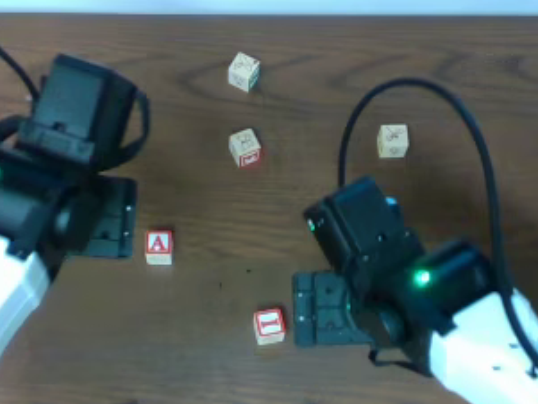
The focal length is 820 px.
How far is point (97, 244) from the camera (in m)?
0.65
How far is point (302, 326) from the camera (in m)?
0.74
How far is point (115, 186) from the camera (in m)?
0.65
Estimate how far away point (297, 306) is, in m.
0.73
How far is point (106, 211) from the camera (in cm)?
65.0
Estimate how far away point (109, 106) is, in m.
0.54
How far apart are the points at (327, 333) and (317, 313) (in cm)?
1.9
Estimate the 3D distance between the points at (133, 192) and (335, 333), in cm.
21.1
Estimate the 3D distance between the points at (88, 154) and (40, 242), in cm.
8.5
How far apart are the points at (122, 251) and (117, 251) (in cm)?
2.1
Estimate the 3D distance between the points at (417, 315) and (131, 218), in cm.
26.6
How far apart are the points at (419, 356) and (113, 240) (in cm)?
25.9
